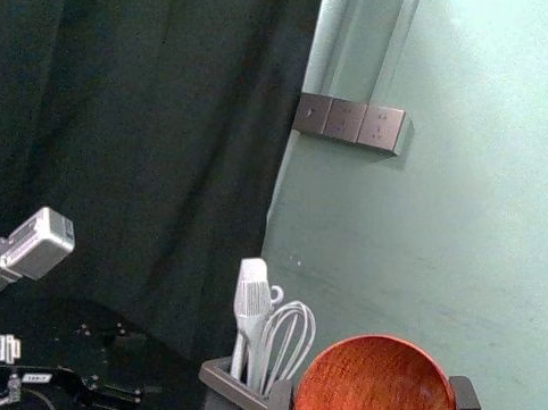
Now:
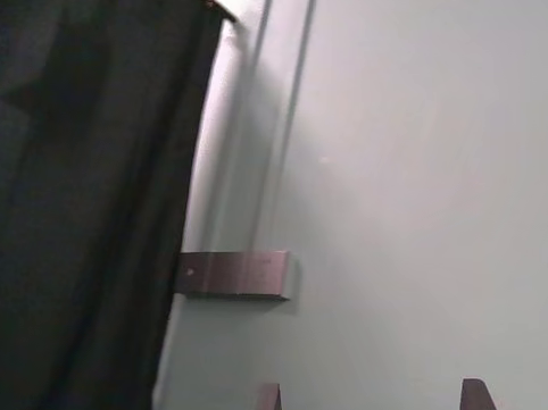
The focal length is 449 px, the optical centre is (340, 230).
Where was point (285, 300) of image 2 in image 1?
[395, 156]
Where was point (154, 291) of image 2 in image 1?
[275, 125]
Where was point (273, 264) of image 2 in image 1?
[389, 120]
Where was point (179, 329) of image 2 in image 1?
[292, 162]
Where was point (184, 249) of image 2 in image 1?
[305, 89]
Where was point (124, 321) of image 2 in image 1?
[250, 148]
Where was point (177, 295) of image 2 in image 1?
[294, 131]
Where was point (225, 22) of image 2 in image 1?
out of view
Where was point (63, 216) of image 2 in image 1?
[207, 43]
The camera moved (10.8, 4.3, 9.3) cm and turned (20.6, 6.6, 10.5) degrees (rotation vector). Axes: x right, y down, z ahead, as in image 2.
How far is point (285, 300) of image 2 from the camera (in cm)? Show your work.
Same point in image 1: (395, 156)
Lens distortion: small
Without the rotation = (395, 156) rotated by (-20.6, -6.6, -10.5) degrees = (343, 314)
Parallax in x = 343 - 285 = 58 px
Pixels from centre = 343 - 340 = 3 px
Depth = (focal length × move right - pixels from centre × move ahead) / parallax = (449 × 10.8 - 3 × 9.3) / 58 = (4849.2 - 27.9) / 58 = 4821.3 / 58 = 83.1 cm
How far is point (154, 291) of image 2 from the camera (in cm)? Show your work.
Same point in image 1: (275, 125)
Lens distortion: small
Without the rotation = (275, 125) rotated by (-20.6, -6.6, -10.5) degrees = (219, 306)
Parallax in x = 219 - 154 = 65 px
Pixels from centre = 219 - 340 = -121 px
Depth = (focal length × move right - pixels from centre × move ahead) / parallax = (449 × 10.8 - (-121) × 9.3) / 65 = (4849.2 - (-1125.3)) / 65 = 5974.5 / 65 = 91.9 cm
